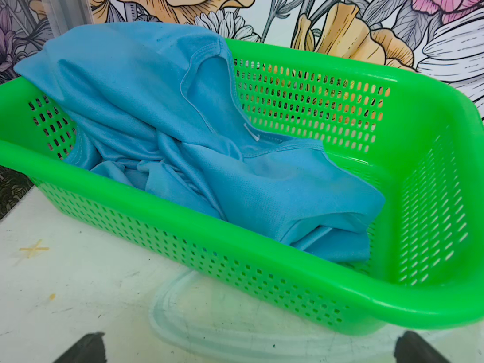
The green basket near x=396, y=126 lies, in relation to the blue cloth near x=139, y=79, on the right side of it in the image.
Gripper direction (vertical, image) to get away from the blue cloth near x=139, y=79: down.
